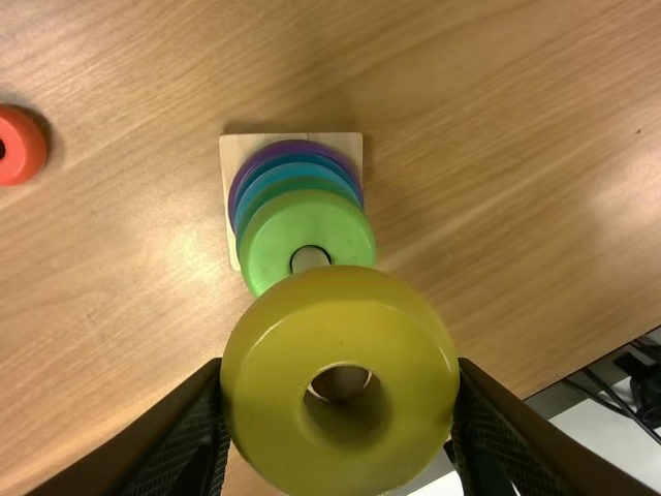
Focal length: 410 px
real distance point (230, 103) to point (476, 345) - 260 mm
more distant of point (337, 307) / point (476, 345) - point (476, 345)
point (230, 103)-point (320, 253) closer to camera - point (320, 253)
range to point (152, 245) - 261 mm
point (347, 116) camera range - 254 mm
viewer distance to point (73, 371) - 281 mm
